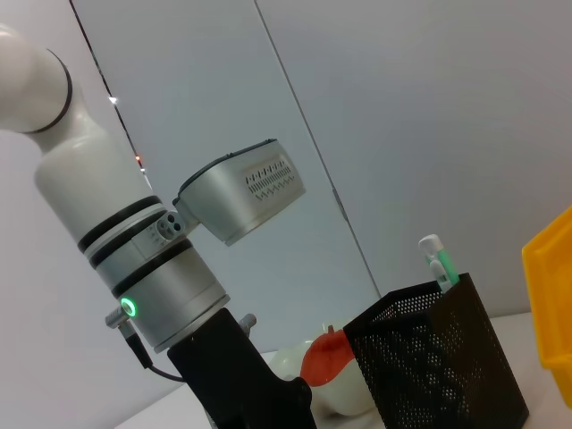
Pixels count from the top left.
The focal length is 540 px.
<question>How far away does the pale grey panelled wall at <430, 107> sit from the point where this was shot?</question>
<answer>618 mm</answer>
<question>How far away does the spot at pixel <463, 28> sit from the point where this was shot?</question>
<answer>570 mm</answer>
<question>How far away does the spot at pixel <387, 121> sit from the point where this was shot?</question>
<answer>659 mm</answer>
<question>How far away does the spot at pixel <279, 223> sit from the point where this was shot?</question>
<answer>830 mm</answer>
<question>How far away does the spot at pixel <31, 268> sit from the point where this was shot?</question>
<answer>860 mm</answer>
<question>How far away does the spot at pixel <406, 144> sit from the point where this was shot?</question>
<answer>650 mm</answer>
